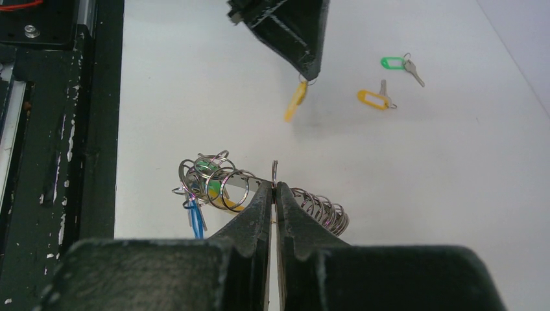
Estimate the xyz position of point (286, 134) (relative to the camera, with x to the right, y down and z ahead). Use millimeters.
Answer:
(11, -26, 348)

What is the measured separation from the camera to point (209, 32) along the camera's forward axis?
38.6cm

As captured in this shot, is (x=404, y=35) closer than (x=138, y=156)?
No

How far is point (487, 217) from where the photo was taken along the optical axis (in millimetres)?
372

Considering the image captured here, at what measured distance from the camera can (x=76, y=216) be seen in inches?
10.25

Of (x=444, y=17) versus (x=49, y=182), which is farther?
(x=444, y=17)

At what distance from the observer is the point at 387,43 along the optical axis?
1.553 feet

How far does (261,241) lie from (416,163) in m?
0.363

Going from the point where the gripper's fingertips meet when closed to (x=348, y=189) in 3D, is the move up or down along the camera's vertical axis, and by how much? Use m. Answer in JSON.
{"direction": "down", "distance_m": 0.024}

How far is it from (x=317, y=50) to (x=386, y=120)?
0.203m

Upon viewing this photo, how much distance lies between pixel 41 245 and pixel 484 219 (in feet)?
1.629

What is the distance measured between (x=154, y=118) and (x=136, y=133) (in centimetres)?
2.5

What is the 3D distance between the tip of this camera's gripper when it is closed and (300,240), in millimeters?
74

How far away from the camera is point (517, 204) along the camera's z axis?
39.5cm

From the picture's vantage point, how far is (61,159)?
0.270 m

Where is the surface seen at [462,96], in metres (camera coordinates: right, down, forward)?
(0.311, -0.099, 0.464)

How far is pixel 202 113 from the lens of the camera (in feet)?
1.086

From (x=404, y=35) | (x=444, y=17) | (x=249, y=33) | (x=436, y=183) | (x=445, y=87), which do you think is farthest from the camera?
(x=444, y=17)

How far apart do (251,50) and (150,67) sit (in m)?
0.136

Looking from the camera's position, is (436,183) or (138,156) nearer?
(138,156)

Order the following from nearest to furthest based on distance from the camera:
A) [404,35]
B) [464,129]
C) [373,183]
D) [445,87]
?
[373,183] → [464,129] → [445,87] → [404,35]

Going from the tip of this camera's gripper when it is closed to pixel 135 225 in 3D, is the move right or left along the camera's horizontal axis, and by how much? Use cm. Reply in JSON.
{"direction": "left", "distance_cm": 13.4}

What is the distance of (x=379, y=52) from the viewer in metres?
0.460

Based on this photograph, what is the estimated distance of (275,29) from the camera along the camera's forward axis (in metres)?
0.231

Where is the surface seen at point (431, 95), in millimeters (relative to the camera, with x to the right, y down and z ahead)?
(248, -97, 446)

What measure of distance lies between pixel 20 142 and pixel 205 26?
0.256 m

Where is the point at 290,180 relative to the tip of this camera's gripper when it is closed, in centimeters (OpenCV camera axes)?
(1.7, 1.2, 17.4)
